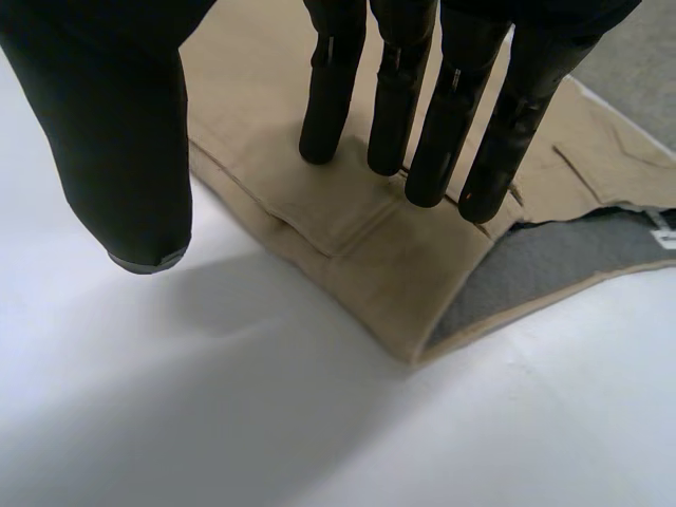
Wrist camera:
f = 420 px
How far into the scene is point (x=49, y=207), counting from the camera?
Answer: 5.4 inches
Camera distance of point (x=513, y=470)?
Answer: 5.5 inches
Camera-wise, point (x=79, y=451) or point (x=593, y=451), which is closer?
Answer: point (x=79, y=451)
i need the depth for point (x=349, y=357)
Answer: 5.6 inches
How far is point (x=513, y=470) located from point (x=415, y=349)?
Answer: 2.0 inches
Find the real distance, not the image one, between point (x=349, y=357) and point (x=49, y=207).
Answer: 4.4 inches
